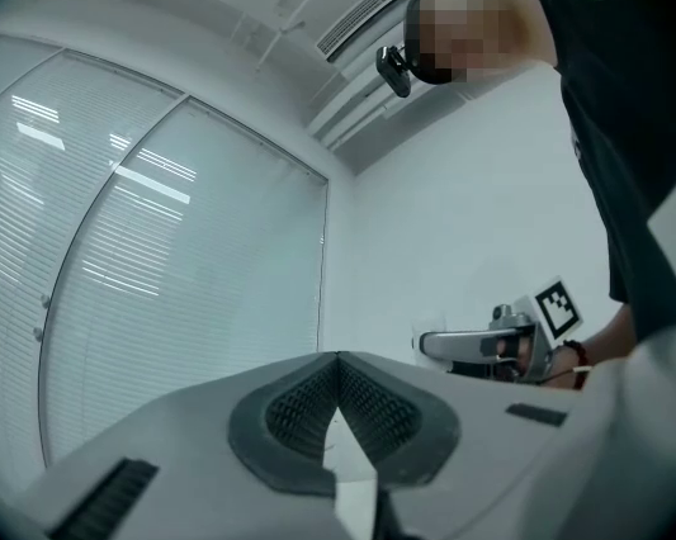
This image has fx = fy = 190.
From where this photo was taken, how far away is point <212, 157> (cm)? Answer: 75.0cm
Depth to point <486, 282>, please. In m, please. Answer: 0.716m
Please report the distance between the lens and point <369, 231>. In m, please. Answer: 1.277m
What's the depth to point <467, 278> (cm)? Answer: 77.9cm
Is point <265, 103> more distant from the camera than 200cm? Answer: No
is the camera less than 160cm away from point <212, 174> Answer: Yes
